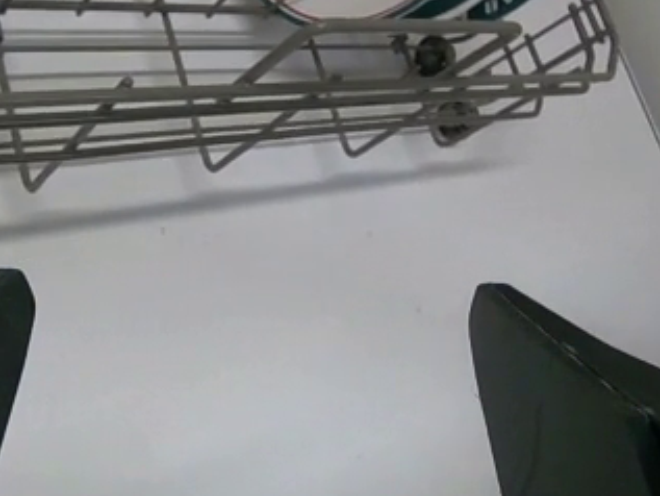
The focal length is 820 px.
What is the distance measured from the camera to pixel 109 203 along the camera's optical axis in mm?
463

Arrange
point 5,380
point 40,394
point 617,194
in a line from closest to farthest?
point 5,380, point 40,394, point 617,194

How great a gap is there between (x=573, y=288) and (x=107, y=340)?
0.409 m

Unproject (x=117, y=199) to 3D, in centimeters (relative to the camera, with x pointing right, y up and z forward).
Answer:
(-12.3, 2.8, 46.6)

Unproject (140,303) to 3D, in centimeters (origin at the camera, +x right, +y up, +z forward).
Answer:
(-10.7, -3.1, 45.6)

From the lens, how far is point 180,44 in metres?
0.513

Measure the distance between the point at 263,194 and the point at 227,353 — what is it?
11.0 cm

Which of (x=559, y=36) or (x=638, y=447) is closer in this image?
(x=638, y=447)

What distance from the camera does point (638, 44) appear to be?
3.028 feet

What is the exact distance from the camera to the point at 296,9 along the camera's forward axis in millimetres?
549

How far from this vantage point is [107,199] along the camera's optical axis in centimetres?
46.3

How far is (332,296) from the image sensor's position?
0.539 meters

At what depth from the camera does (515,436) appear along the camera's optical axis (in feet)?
0.409

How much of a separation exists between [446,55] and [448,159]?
8.2 centimetres

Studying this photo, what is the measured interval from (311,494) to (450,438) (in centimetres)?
12.1

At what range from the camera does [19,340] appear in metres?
0.145

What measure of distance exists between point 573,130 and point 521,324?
687mm

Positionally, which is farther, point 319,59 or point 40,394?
point 319,59

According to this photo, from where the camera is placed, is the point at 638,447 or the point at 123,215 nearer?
the point at 638,447

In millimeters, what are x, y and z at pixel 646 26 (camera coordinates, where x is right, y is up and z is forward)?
(350, 247, 914)

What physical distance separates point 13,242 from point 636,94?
67.3 cm

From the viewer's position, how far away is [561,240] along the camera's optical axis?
2.304 ft

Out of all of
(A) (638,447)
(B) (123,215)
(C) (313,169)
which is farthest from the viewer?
(C) (313,169)
